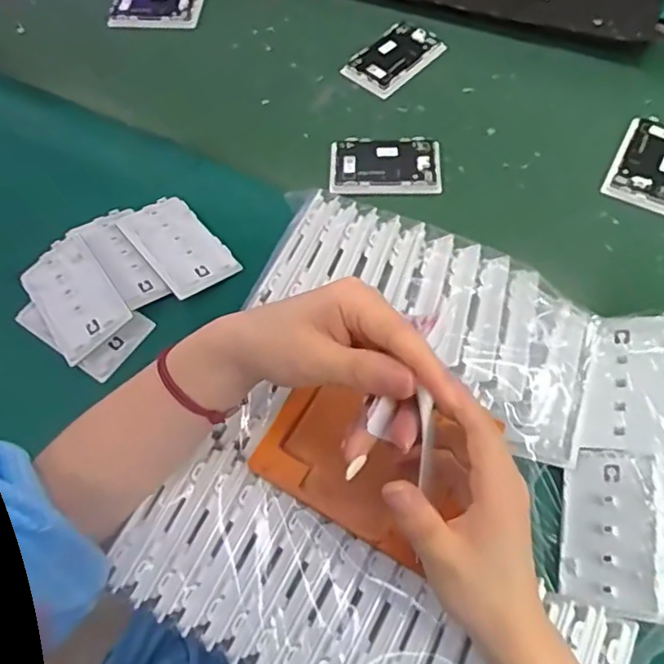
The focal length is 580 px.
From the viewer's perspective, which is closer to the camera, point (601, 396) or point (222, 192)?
point (601, 396)

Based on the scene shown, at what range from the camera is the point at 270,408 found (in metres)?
0.39

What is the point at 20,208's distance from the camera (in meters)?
0.61

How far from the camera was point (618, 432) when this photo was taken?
409 millimetres

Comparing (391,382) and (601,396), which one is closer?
(391,382)

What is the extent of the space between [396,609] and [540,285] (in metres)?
0.25

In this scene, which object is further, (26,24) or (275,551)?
(26,24)

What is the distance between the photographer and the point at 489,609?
27.2 cm

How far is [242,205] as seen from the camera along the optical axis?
515 millimetres

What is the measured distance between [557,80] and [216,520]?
0.54 meters

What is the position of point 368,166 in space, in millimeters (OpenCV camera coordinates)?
(35, -158, 551)

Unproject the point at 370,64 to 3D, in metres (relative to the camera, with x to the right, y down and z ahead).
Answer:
(0.040, -0.280, 0.605)

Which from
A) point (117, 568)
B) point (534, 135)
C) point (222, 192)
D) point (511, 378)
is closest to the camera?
point (117, 568)

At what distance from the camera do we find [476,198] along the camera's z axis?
0.55 m

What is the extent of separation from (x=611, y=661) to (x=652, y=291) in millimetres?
302

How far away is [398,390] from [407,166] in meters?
0.36

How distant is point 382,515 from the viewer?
0.35 metres

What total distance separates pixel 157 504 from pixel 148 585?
4.7 cm

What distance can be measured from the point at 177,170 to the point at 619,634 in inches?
19.29

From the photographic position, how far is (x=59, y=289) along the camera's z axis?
460 mm

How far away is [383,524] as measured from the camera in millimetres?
344

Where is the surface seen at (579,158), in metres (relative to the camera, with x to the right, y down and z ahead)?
(0.238, -0.167, 0.557)

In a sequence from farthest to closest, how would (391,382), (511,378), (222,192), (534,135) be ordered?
(534,135) > (222,192) > (511,378) > (391,382)
